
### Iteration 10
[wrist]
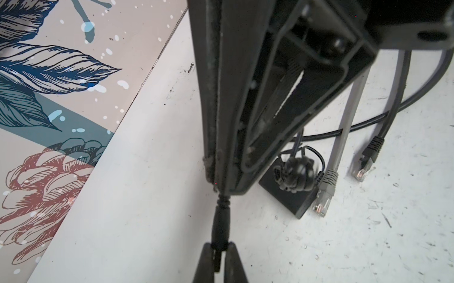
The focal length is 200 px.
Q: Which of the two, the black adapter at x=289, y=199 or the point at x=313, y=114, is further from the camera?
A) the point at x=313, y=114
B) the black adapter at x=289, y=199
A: B)
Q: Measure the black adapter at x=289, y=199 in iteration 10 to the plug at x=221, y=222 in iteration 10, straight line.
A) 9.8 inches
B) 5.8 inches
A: B)
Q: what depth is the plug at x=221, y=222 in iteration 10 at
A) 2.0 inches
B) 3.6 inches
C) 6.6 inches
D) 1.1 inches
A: B)

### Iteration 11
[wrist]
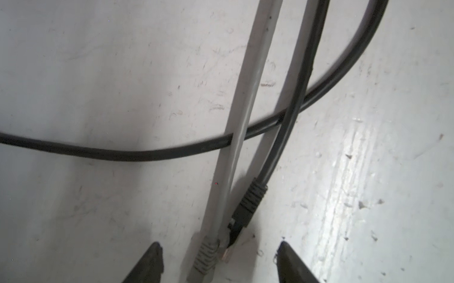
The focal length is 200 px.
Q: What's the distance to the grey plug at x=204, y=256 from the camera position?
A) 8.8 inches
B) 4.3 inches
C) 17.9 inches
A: B)
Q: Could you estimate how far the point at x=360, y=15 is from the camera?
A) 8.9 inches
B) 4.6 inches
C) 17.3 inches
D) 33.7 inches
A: B)

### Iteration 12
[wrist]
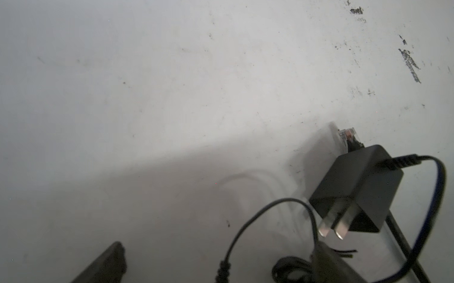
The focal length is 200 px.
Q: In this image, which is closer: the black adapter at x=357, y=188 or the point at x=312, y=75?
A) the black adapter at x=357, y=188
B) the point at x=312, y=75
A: A)
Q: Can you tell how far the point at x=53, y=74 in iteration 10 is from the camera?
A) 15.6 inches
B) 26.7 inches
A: A)
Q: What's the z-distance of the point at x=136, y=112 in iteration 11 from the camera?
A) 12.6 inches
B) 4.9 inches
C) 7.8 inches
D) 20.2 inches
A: B)
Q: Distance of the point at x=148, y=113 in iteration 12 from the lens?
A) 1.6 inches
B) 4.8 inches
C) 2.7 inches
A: B)
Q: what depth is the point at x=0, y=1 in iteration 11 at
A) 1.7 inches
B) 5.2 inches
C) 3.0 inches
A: B)
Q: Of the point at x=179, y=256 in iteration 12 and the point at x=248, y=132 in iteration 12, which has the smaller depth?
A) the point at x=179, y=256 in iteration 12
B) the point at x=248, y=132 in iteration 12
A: A)
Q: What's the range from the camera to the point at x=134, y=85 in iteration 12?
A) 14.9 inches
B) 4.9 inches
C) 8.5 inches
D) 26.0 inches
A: B)
